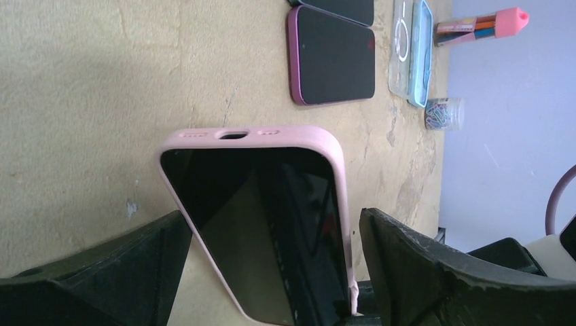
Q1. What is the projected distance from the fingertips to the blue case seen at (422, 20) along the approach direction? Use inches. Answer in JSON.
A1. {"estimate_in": 15.3}

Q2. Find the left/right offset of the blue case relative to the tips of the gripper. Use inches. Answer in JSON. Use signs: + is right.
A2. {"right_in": 8.3}

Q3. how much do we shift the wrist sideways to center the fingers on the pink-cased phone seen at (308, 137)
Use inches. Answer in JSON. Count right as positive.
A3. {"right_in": 0.5}

